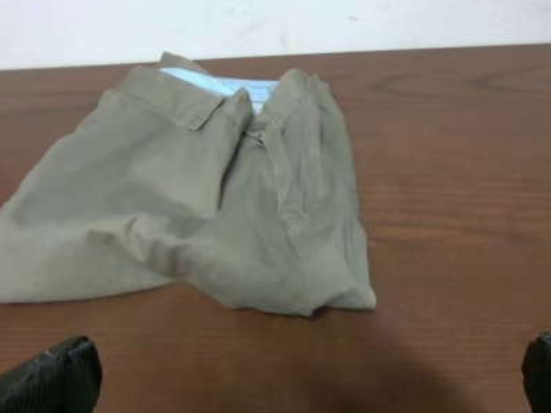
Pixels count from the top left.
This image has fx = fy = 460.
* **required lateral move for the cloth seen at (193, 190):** left
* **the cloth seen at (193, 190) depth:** 328mm
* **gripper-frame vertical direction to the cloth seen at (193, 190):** down
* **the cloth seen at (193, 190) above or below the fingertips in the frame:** above
